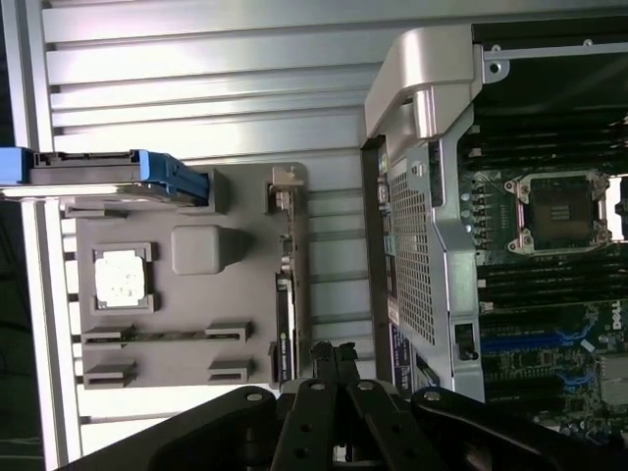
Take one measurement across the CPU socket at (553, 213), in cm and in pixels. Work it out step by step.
Real size ~ 8.1 cm
Edge pixels: (517, 215), (606, 211)
Size in the image = sqrt((606 - 517)**2 + (215 - 211)**2) = 89 px
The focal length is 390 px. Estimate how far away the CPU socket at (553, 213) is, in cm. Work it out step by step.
Depth = focal length * real size / size in the image = 390 * 8.1 / 89 = 35.5 cm
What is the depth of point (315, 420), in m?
0.09
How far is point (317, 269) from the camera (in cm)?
37.1
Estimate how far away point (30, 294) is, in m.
0.37
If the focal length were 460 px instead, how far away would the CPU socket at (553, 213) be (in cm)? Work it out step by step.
Depth = focal length * real size / size in the image = 460 * 8.1 / 89 = 41.9 cm
